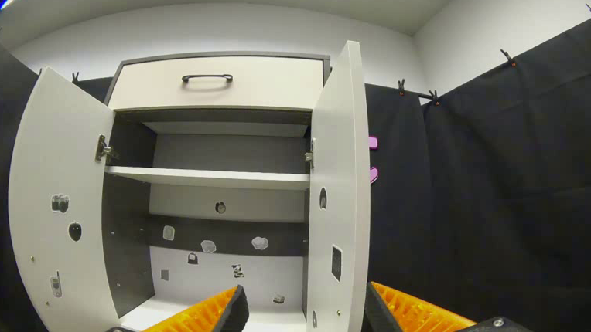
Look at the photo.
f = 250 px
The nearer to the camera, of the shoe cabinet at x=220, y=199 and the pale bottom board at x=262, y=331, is the pale bottom board.
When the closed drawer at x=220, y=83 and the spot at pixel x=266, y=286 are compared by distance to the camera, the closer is the closed drawer at x=220, y=83.
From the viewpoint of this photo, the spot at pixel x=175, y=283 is 26.0 inches away.
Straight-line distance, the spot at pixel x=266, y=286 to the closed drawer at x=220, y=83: 26.6 inches.
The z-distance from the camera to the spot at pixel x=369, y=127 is 41.2 inches.
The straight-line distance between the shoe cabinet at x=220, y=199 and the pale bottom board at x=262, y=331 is 18.4 inches.
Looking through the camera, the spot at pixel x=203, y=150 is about 29.1 inches away.
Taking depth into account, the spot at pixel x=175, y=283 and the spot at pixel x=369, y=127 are 40.7 inches apart.
